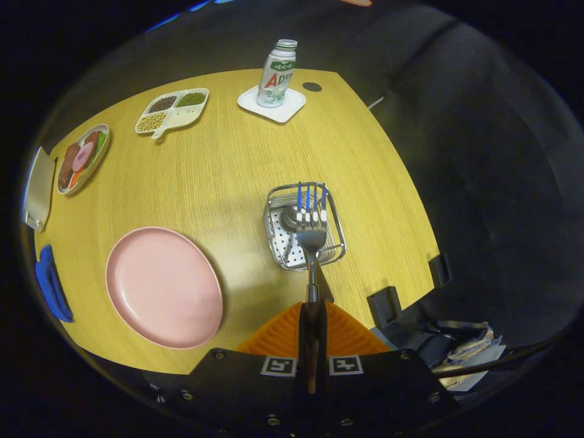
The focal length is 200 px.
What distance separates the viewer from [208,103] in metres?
0.340

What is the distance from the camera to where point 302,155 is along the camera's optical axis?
0.344 m

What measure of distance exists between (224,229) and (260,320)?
159 mm

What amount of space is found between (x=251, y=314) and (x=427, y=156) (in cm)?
64.6

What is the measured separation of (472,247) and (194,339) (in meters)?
0.730

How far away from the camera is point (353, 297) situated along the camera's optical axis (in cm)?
28.0

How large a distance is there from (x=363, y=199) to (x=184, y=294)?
0.347 meters

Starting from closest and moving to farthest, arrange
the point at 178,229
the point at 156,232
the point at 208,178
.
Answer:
the point at 156,232, the point at 178,229, the point at 208,178

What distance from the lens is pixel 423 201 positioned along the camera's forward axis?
54.2 centimetres

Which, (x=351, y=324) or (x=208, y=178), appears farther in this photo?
(x=208, y=178)

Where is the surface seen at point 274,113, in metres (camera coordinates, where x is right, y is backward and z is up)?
(-0.046, -0.359, 0.257)

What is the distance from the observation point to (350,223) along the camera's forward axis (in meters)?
0.321

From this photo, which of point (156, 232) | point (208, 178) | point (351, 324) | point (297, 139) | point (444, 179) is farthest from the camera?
point (444, 179)

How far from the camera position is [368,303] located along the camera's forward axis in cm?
27.8

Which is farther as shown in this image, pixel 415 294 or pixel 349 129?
pixel 349 129

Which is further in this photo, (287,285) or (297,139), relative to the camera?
(297,139)

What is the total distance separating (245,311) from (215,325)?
0.172ft

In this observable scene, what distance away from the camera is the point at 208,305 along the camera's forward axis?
0.737ft

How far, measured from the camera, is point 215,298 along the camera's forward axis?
22.8cm

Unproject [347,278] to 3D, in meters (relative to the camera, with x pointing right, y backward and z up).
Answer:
(0.085, -0.289, -0.108)

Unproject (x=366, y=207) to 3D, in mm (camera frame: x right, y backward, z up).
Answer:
(135, -339, 25)

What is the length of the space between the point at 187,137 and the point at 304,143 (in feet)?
0.762

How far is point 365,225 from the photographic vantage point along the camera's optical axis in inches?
12.82
